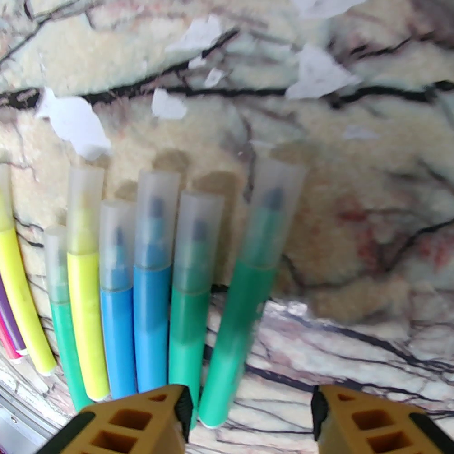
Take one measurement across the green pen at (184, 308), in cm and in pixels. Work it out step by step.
Real span ≈ 1.5 cm
Endpoints: (171, 307), (208, 311)
Span in the image = √((208 − 171)² + (311 − 307)²) = 37 px
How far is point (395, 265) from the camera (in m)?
0.109
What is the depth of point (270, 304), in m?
0.119
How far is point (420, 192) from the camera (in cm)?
10.0
